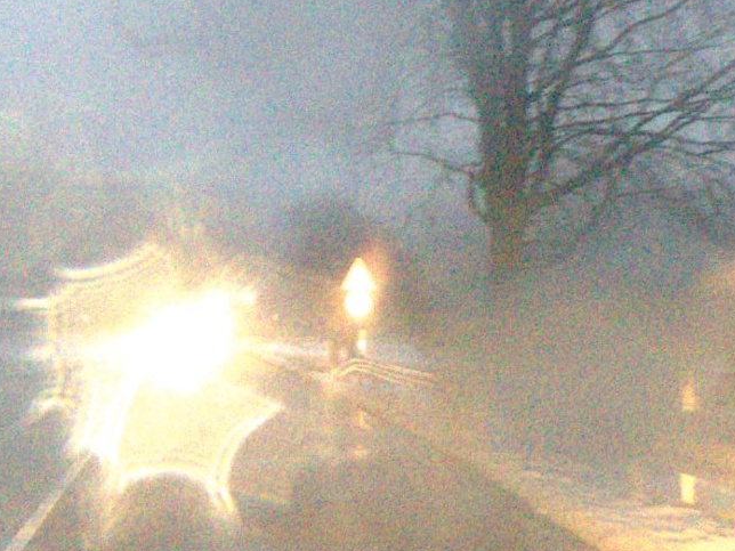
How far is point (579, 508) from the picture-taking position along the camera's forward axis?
13693mm

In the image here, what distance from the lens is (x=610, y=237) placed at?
30.2 metres

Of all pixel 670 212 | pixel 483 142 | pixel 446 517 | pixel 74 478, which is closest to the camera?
pixel 446 517

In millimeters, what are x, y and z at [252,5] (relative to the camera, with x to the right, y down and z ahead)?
(-1643, -3703, 26491)

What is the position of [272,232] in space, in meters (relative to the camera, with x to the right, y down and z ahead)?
(-2.37, -1.03, 45.77)

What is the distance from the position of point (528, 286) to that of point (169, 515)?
15.4m

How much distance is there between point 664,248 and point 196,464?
961 centimetres

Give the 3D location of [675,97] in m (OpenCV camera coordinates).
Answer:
(4.64, -2.56, 27.75)

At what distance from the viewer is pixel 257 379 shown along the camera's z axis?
4566 cm

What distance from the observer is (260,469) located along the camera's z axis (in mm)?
17933

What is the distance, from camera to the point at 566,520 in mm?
13545

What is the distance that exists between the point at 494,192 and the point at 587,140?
1.64 m

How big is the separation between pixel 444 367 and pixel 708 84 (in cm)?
1914

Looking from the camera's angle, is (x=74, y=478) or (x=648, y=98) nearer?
(x=74, y=478)

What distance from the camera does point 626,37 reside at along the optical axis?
93.2 feet

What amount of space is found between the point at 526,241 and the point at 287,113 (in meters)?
6.43

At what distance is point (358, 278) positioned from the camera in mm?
45921

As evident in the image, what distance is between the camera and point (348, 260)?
45.9 metres

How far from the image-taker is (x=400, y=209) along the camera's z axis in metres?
45.8

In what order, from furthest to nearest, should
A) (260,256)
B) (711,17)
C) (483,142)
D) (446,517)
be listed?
1. (260,256)
2. (483,142)
3. (711,17)
4. (446,517)

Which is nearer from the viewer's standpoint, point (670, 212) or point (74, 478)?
point (74, 478)

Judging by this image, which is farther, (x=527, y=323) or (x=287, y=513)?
(x=527, y=323)

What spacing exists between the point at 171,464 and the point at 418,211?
27419 millimetres
